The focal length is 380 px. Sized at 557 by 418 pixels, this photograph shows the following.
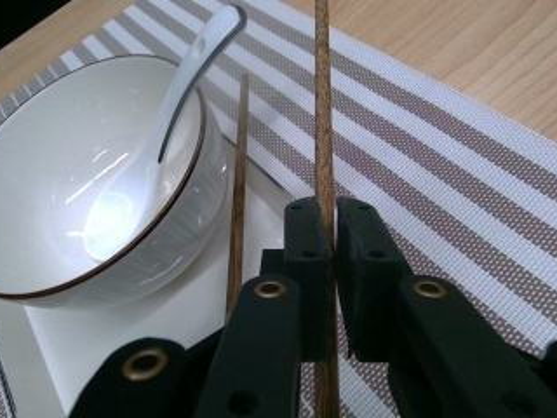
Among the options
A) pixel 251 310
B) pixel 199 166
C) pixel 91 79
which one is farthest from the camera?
pixel 91 79

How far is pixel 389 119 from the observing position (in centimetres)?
20.6

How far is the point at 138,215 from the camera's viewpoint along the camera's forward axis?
178 millimetres

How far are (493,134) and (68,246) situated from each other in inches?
8.44

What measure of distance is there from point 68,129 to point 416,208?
0.572 ft

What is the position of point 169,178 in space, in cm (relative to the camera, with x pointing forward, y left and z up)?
(16.9, 4.8, 1.3)

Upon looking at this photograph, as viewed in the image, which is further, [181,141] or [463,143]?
[463,143]

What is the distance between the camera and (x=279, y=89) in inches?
9.42

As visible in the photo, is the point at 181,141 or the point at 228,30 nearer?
the point at 228,30

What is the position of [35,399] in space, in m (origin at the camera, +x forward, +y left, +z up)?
(0.173, 0.110, -0.087)

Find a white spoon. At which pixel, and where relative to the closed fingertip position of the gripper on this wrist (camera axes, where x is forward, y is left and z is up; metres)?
(171, 112), offset (0.043, 0.057, 0.047)

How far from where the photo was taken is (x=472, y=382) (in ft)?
0.163

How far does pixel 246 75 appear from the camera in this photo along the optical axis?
0.254 m

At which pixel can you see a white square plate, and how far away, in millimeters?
(171,321), 183 millimeters

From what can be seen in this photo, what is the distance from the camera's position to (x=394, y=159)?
19.3 cm

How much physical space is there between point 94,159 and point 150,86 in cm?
5.0

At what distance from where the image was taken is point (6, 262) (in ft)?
0.513

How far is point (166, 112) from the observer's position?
0.522ft

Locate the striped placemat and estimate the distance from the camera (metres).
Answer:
(476,175), 0.177 metres

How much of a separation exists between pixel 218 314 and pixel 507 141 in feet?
0.532
